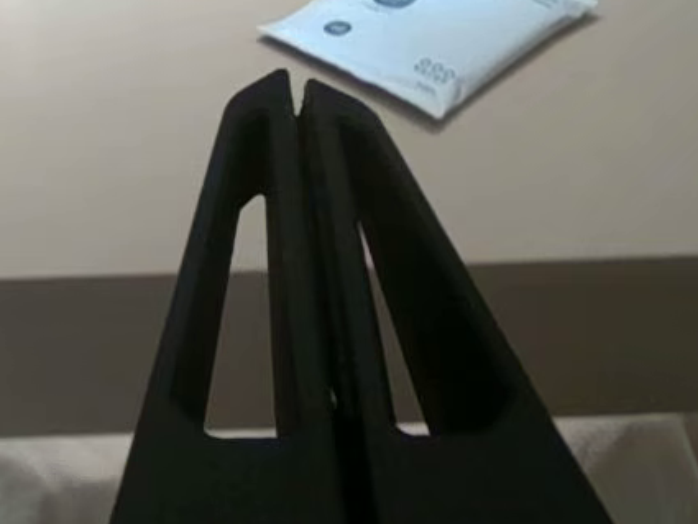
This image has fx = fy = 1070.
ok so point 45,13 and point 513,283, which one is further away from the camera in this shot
point 45,13

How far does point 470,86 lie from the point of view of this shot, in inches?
17 in

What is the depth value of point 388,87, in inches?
17 in

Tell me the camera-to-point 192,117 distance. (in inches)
17 in

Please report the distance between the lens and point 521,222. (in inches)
16 in

